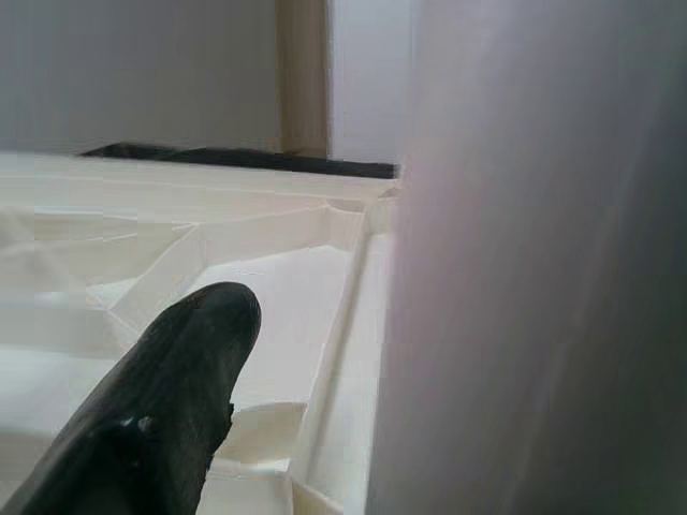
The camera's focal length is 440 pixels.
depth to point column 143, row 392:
6.2 centimetres
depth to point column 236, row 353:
8.3 centimetres
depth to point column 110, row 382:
6.7 centimetres
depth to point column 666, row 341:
13.7 centimetres
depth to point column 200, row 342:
6.9 centimetres
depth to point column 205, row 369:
7.0 centimetres
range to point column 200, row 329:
7.1 centimetres
